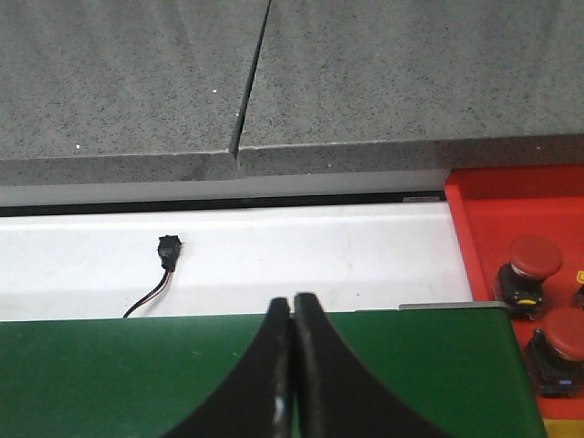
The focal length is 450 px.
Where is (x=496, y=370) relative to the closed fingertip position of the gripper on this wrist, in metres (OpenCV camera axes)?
(0.134, 0.075, 0.182)

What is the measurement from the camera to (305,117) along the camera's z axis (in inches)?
18.58

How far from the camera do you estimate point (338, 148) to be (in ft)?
1.44

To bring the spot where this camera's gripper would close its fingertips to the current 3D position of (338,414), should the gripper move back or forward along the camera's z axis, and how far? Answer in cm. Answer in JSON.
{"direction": "back", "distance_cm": 5.2}

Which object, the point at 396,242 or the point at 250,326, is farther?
the point at 396,242

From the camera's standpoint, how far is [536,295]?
35.9 cm

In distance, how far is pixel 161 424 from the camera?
30.0cm

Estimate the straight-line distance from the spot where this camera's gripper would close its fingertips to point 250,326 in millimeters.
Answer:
232

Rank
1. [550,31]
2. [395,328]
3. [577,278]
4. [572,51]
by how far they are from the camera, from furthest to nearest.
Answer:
[550,31] > [572,51] > [577,278] > [395,328]

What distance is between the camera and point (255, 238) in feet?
1.61

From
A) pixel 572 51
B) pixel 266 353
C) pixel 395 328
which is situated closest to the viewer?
pixel 266 353

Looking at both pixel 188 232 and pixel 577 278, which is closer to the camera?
pixel 577 278

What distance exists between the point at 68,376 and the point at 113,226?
226 millimetres

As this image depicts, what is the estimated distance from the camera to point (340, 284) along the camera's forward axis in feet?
1.44

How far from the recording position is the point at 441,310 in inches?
13.02

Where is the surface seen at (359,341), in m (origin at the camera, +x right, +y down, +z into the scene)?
(0.051, 0.095, 0.322)

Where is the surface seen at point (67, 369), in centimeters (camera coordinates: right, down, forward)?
(-16.3, 11.9, 33.5)

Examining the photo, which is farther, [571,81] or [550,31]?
[550,31]

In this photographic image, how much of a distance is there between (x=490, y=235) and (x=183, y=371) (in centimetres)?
31.9

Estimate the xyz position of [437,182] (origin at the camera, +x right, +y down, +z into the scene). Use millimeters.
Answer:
(161, -28, 488)

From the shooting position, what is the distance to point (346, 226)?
0.49 metres

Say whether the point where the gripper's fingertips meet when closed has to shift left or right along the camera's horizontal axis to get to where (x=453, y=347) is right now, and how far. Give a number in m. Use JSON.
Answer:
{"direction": "right", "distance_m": 0.110}

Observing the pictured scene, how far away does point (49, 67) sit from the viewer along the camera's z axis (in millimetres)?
615

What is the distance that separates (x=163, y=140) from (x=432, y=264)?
0.30 meters

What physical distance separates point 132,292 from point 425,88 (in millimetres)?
373

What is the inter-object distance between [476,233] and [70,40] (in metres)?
0.61

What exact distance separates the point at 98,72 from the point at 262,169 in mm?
287
